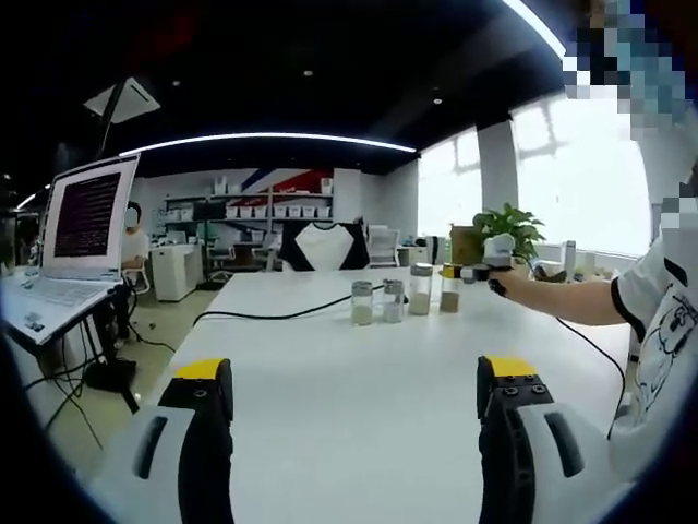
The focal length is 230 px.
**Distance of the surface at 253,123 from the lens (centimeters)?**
I'd say 320.5 centimeters.

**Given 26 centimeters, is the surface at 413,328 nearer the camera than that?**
No.

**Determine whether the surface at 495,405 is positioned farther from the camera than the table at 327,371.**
No.

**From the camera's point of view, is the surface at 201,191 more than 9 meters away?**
No.

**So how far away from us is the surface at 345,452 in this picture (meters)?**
0.160 meters, roughly.

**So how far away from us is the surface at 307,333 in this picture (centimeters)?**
Its depth is about 43.8 centimeters.

